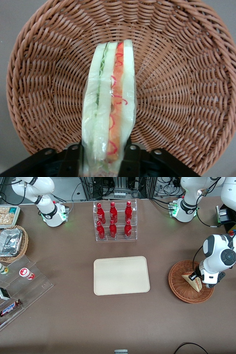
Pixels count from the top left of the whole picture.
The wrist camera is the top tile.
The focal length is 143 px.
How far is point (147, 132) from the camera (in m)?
0.231
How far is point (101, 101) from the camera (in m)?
0.137
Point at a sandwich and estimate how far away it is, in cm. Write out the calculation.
Position in the image: (108, 103)
Endpoints: (82, 106), (135, 109)
Span in the image = √((135 − 82)² + (109 − 106)²) = 53 px
Physical span ≈ 5.1 cm
Distance from the camera = focal length × physical span / span in the image = 143 × 5.1 / 53 = 13.8 cm
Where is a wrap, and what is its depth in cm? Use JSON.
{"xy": [110, 79], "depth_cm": 14.9}
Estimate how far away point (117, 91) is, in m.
0.143
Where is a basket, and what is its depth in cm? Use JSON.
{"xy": [176, 89], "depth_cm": 20.9}
